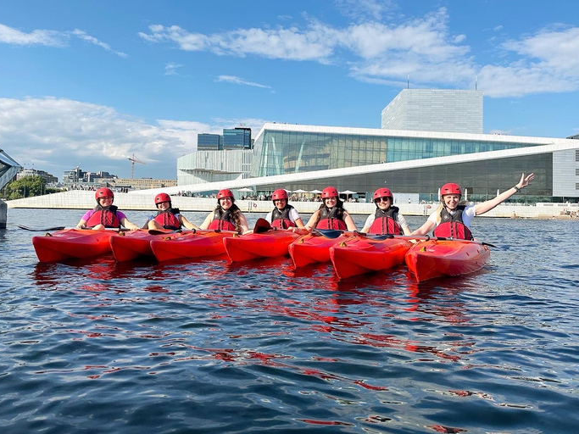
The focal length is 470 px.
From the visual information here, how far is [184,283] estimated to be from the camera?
30.2ft

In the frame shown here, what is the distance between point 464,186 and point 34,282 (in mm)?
66430

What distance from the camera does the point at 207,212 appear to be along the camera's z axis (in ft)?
202

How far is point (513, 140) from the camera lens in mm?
70905

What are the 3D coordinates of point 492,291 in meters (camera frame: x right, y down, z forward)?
(3.89, 1.42, 8.96)

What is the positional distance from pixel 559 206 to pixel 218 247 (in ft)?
219

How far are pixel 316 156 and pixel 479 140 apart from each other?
24806mm

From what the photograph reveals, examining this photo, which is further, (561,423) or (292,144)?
(292,144)

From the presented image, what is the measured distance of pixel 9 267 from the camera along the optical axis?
11.0 metres

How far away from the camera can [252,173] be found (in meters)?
79.2

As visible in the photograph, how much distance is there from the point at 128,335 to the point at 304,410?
9.30 ft

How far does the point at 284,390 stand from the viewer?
13.4ft

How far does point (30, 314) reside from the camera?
6.59 metres

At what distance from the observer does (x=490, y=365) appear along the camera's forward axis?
4.81 metres

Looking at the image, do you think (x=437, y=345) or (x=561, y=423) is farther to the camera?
(x=437, y=345)

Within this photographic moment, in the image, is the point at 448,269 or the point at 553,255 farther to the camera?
the point at 553,255

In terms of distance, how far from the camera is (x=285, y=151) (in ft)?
228

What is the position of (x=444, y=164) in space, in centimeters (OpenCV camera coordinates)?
(2217, -757, 6698)

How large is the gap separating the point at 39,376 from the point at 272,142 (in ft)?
219

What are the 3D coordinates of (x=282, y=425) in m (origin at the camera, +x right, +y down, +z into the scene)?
(-0.05, 1.55, 3.48)

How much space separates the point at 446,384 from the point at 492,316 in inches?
122

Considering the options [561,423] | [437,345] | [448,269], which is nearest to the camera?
[561,423]

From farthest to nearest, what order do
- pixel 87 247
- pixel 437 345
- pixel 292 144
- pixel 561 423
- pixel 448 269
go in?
1. pixel 292 144
2. pixel 87 247
3. pixel 448 269
4. pixel 437 345
5. pixel 561 423
